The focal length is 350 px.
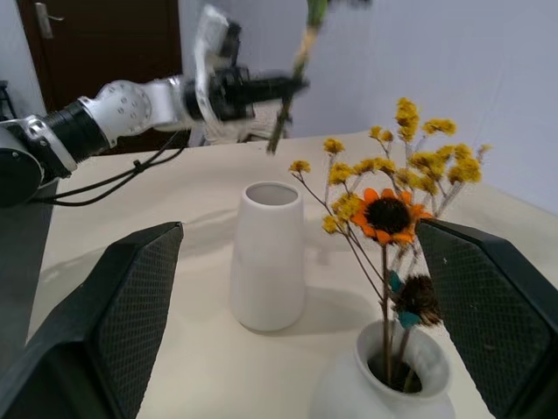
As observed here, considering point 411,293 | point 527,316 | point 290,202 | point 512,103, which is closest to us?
point 527,316

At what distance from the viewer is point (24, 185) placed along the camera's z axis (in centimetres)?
30.4

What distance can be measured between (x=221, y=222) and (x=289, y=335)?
0.714 feet

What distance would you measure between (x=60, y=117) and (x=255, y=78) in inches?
7.62

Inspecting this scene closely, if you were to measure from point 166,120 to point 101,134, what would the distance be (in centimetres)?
6.8

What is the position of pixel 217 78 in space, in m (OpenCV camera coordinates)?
(-0.061, -0.130, 0.341)

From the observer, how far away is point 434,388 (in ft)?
0.637

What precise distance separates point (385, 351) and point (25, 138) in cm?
34.9

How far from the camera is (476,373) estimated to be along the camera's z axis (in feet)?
0.243

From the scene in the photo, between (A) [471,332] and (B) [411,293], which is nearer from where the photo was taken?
(A) [471,332]

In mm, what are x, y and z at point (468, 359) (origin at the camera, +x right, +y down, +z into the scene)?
(42, 34, 77)

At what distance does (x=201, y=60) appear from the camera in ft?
1.118

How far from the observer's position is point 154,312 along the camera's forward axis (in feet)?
0.254

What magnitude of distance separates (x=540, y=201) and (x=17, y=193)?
787 mm

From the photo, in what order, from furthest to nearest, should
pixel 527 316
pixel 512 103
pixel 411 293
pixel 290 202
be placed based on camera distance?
1. pixel 512 103
2. pixel 290 202
3. pixel 411 293
4. pixel 527 316

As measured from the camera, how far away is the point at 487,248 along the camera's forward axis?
0.074 metres

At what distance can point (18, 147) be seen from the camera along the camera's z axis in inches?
11.65

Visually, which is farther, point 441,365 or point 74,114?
point 74,114

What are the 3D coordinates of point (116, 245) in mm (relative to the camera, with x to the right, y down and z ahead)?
(-36, 8, 76)

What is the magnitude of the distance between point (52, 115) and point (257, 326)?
0.287 metres

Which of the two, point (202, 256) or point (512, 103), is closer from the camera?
point (202, 256)

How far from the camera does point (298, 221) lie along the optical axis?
11.84 inches

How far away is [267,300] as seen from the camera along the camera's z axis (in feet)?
1.049
